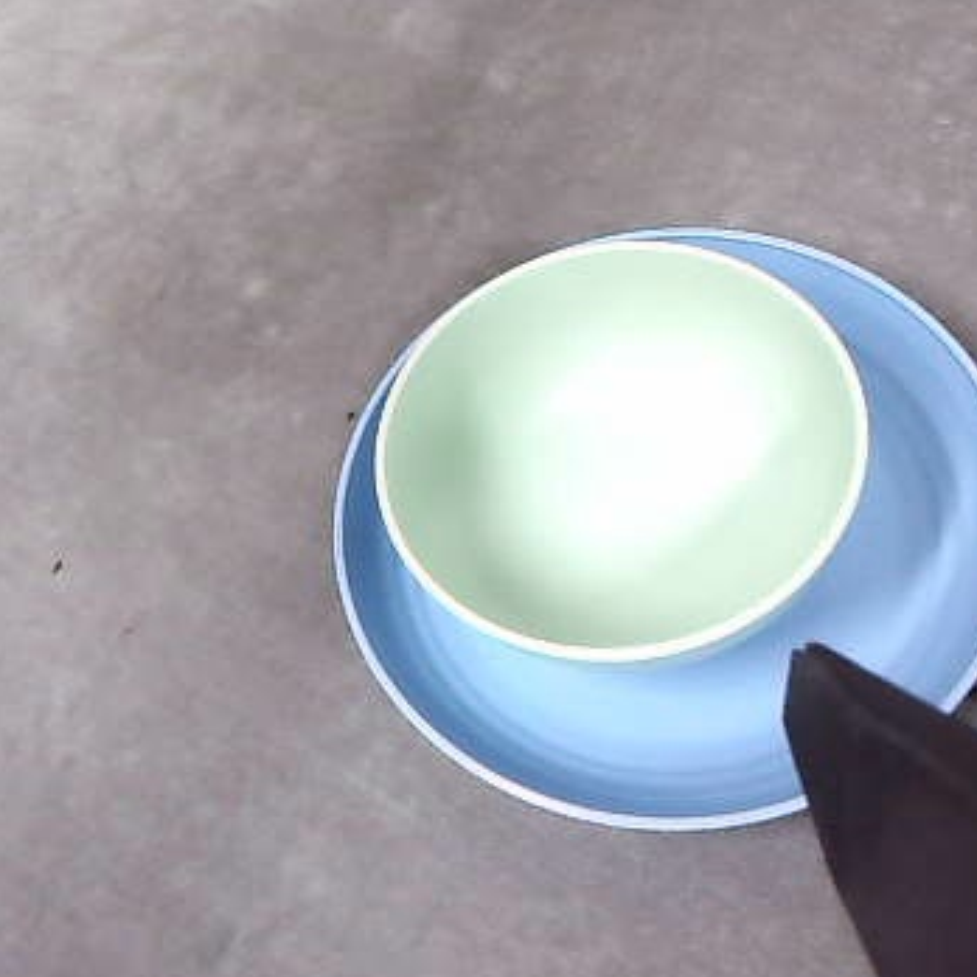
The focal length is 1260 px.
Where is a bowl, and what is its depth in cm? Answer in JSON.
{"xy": [621, 447], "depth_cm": 42.4}
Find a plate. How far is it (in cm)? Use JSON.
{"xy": [950, 562], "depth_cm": 36.5}
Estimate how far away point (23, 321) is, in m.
0.551
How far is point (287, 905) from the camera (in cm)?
37.9
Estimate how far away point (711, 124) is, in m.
0.490
